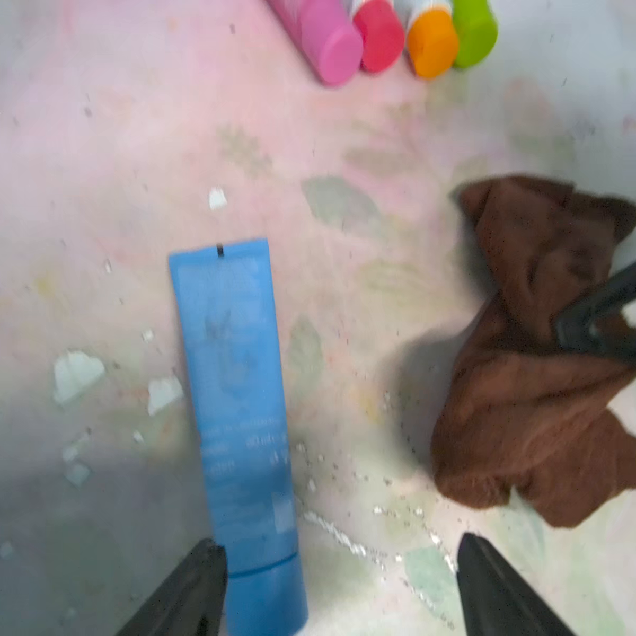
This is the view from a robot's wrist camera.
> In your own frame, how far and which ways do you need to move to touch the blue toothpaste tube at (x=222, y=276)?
left: 4.8 centimetres, up: 4.3 centimetres, forward: 7.8 centimetres
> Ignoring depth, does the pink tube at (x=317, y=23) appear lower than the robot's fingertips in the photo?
no
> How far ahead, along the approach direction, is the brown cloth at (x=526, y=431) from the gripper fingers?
3.9 centimetres
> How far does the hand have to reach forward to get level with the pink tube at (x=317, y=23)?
16.8 centimetres
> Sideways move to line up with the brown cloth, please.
right: 6.7 centimetres
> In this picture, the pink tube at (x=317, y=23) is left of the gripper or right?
left
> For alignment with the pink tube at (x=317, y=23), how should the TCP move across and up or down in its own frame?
left: 1.2 centimetres, up: 14.0 centimetres
